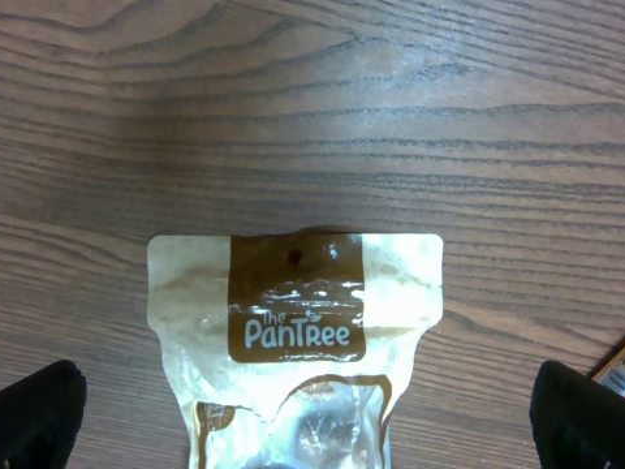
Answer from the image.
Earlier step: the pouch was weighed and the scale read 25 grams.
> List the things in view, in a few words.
PanTree pouch, wood-grain surface, two black gripper fingers, partly visible object at right edge
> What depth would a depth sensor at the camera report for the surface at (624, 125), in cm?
21.4 centimeters
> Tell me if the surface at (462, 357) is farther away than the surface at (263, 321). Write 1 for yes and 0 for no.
1
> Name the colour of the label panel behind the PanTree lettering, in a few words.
Dark brown
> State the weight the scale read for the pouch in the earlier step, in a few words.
25 grams
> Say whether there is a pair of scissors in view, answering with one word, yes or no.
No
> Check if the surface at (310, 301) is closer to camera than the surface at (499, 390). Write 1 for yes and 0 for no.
1
